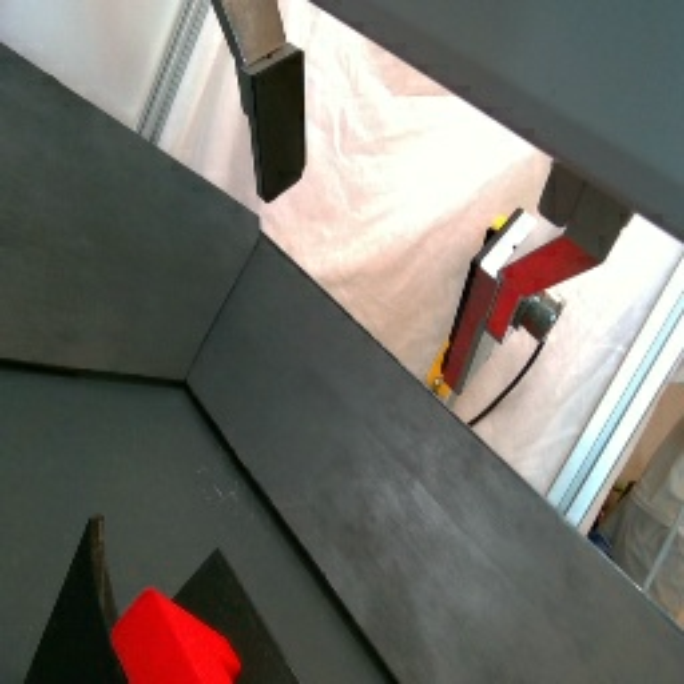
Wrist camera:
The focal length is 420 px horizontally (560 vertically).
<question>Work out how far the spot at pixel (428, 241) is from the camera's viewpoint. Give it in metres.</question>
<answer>0.580</answer>
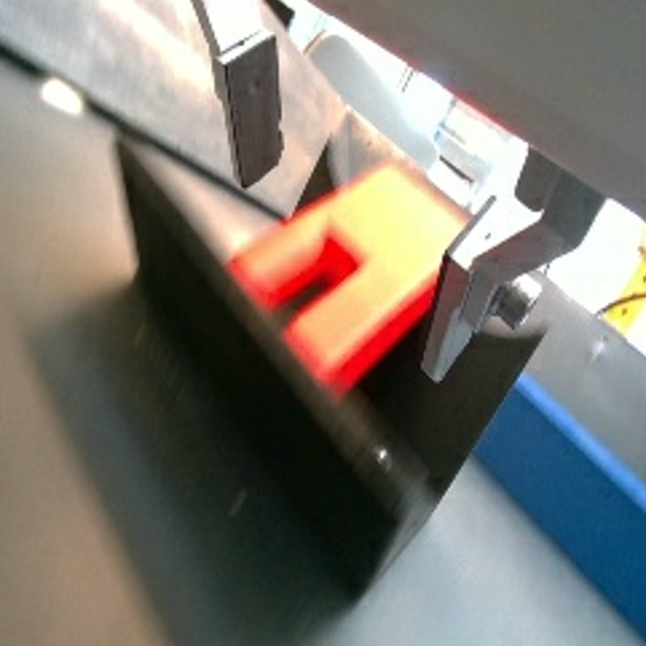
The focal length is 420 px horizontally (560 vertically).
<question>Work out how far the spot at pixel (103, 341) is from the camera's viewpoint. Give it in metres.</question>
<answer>0.119</answer>
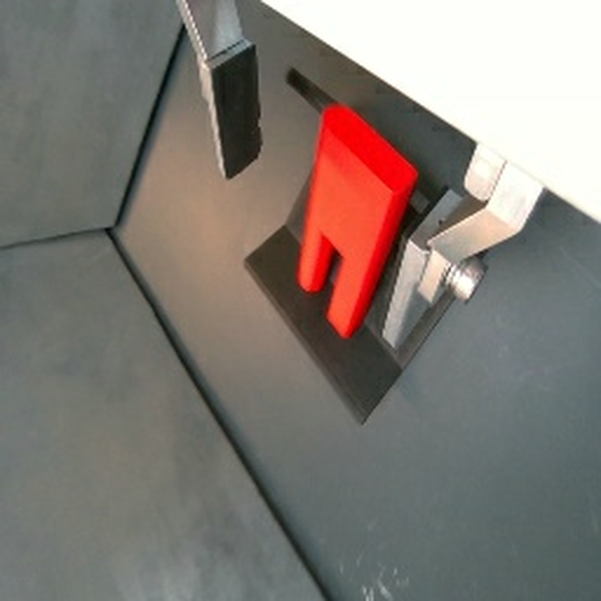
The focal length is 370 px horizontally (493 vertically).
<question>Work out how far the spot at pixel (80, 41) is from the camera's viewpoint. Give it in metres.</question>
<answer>0.320</answer>
